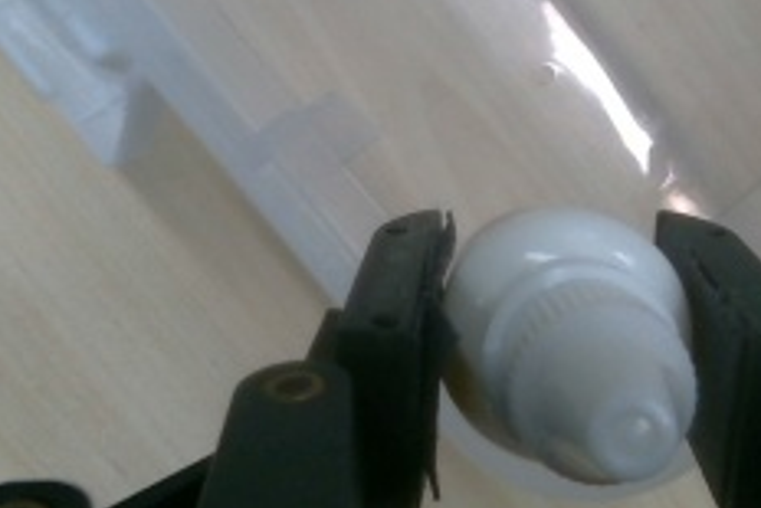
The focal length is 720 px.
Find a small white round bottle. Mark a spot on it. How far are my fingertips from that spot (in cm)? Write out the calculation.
Where the fingertips would meet: at (537, 260), depth ≈ 11.2 cm
Small white round bottle: at (559, 309), depth ≈ 7.6 cm
Forward = object depth − fingertip depth = 7.6 − 11.2 = -3.6 cm
Right of the fingertips ≈ -0.1 cm
Down from the fingertips ≈ 0.3 cm
Distance = √(forward² + right² + down²) = √((-3.6)² + (-0.1)² + 0.3²) = 3.6 cm
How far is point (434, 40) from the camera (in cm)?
23.2
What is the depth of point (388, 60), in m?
0.232
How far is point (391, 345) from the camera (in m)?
0.074
